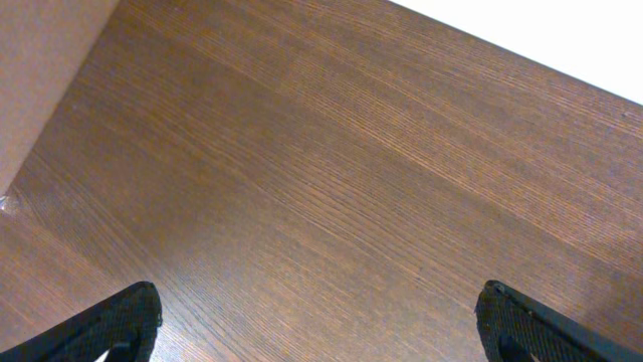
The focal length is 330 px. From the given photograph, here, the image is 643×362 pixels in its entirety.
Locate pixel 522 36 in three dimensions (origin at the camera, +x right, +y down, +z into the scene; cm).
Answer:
(20.1, -14.6, 32.4)

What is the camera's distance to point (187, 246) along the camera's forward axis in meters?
0.362

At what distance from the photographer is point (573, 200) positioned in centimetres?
30.7

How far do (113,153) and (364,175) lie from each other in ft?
0.996

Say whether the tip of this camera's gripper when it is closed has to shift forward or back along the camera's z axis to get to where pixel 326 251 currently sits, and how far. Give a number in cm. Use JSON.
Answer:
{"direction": "forward", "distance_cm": 24.3}

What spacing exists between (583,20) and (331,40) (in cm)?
24.5

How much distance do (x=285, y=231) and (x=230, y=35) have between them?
24.3 centimetres

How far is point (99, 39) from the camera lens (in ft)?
1.373

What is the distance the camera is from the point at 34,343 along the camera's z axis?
6.1cm

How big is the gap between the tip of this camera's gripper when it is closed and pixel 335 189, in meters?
0.251

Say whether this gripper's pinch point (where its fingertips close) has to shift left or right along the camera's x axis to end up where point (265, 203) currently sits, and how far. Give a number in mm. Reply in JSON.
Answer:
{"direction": "left", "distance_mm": 61}

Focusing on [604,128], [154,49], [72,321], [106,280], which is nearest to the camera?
[72,321]

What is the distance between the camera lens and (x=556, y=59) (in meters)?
0.322

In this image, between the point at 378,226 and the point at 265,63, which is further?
the point at 265,63

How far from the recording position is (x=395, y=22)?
0.359 meters

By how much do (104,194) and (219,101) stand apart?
0.584ft

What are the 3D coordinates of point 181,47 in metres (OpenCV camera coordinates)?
(-0.174, -0.164, 0.398)

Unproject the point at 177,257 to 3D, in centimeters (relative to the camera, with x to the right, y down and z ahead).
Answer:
(-16.2, 8.5, 36.3)

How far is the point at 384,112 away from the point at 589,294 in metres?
0.256

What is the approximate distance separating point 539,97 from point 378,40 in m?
0.174

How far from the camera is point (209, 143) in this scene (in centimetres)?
37.5

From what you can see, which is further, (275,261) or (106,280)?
(106,280)

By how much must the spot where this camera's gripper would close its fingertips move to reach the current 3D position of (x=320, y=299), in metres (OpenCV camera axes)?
(-0.001, 0.086, 0.237)

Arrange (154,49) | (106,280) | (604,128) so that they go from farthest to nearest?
(154,49) > (106,280) > (604,128)

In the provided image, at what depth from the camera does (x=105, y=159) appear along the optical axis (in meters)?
0.393

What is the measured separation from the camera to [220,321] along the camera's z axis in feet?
1.134

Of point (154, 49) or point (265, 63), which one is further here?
point (154, 49)
